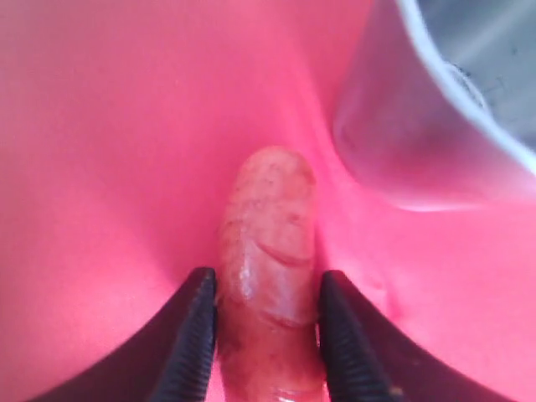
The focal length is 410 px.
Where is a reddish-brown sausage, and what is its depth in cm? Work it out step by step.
Location: (270, 362)
Endpoints: (219, 277), (313, 273)
Span in the image = sqrt((313 - 219)^2 + (277 - 273)^2) = 94 px
Real span: about 2.4 cm
Distance from the camera = focal length * real span / span in the image = 410 * 2.4 / 94 = 10.5 cm
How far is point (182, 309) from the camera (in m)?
0.09
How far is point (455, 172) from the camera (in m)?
0.08
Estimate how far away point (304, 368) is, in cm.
9.7
